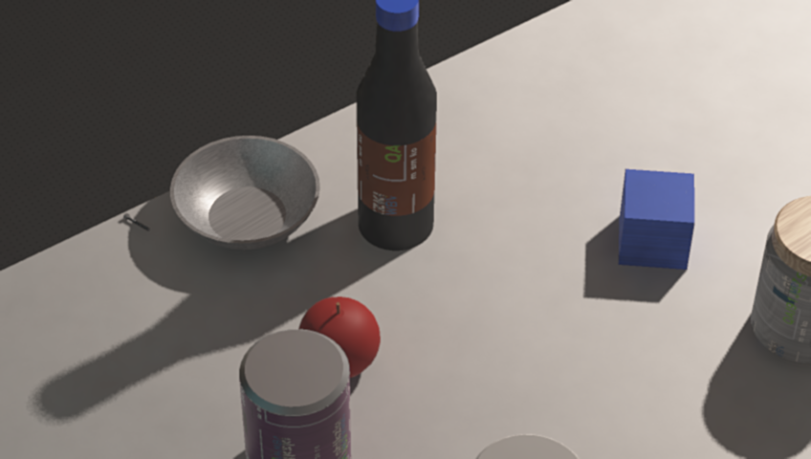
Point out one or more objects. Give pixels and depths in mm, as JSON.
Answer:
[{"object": "cube", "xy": [656, 219], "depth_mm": 1512}, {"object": "can", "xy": [295, 398], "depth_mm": 1321}]

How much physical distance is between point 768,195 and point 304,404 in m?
0.479

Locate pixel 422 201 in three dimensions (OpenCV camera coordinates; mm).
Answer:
(13, -22, 1530)

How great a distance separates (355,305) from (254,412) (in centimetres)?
15.2

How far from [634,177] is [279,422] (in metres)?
0.378

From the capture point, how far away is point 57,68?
2.728 metres

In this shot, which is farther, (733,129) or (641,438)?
(733,129)

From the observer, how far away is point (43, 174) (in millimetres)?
2590

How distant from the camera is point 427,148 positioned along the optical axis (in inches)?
58.83

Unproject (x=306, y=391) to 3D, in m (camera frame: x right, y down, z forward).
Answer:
(-0.066, 0.107, 1.325)

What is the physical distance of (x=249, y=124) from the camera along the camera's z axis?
265.5cm

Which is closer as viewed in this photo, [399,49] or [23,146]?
[399,49]

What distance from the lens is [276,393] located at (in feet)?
4.344

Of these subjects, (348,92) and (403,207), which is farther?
(348,92)

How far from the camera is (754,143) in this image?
64.73 inches

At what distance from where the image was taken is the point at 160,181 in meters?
2.583

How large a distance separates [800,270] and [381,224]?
1.064ft

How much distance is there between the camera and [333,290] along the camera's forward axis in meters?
1.532
